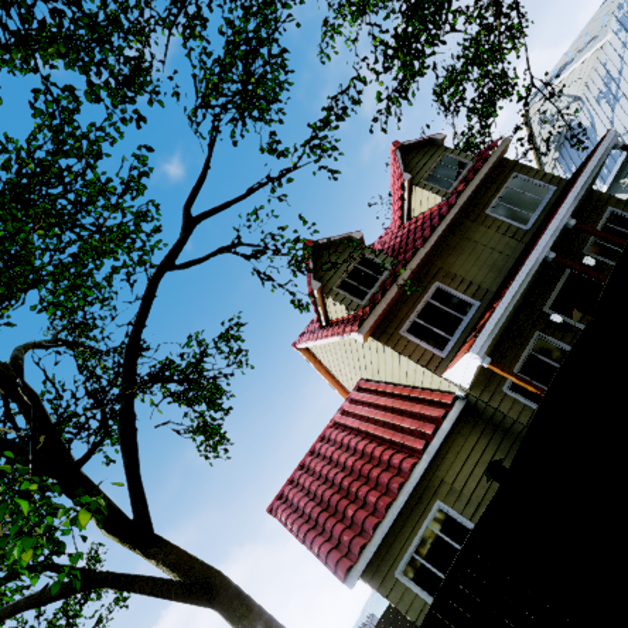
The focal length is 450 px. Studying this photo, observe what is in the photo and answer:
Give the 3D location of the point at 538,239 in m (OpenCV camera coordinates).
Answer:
(5.47, -1.77, 10.75)

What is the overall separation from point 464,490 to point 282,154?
30.7 feet

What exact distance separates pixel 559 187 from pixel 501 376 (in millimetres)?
6881

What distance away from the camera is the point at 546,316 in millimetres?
11893

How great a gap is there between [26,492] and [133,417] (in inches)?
221

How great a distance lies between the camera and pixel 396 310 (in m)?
12.7

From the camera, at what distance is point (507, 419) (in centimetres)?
1092

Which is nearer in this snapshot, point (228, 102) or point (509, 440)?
point (228, 102)

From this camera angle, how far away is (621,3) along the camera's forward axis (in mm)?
20371

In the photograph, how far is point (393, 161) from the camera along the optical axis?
1551 centimetres

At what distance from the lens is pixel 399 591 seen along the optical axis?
1005 centimetres

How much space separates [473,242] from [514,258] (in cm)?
126

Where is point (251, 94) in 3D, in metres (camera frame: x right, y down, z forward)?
(-1.41, -5.09, 10.73)

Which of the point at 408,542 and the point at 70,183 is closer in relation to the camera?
the point at 408,542

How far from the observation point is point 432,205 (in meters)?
15.1

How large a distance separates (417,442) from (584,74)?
76.3 feet

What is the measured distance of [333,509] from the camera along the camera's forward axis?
11.9m

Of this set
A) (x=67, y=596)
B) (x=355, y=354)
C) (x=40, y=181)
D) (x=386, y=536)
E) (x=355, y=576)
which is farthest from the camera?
(x=355, y=354)

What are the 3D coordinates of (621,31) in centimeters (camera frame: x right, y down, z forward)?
(1432, -1300, 2065)

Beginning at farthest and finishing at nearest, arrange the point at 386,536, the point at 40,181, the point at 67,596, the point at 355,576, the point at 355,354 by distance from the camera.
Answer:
the point at 355,354 → the point at 40,181 → the point at 386,536 → the point at 355,576 → the point at 67,596

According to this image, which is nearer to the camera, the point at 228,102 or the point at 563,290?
the point at 228,102

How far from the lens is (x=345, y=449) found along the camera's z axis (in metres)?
13.5

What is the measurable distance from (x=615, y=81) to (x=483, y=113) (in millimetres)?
12720
